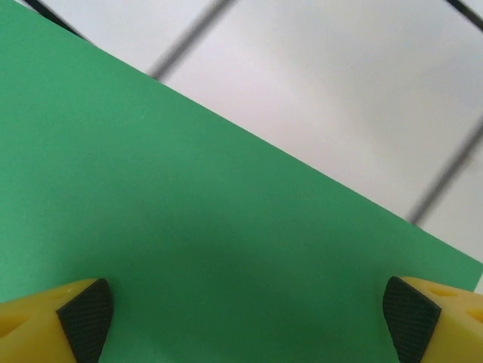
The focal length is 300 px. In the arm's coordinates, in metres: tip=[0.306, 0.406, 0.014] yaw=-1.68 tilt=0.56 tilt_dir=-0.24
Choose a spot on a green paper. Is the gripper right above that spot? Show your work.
Green paper: at (235, 255)
Going straight down, the gripper lands at: (247, 293)
Offset right in the picture: about -0.003 m
Offset up in the picture: about 0.012 m
Picture right, in the arm's axes = (cos(yaw), sin(yaw)) = (cos(-1.68), sin(-1.68)) = (-0.109, -0.994)
Picture up, in the arm's axes = (-sin(yaw), cos(yaw)) = (0.994, -0.109)
Move = offset right * picture right + offset up * picture up = -0.003 * (-0.109, -0.994) + 0.012 * (0.994, -0.109) = (0.012, 0.002) m
Target = tip + move = (0.306, 0.406) + (0.012, 0.002) = (0.318, 0.408) m
Distance to move = sqrt(0.012^2 + 0.002^2) = 0.012 m
Lined up (within 0.02 m)? 0.012 < 0.02, so yes
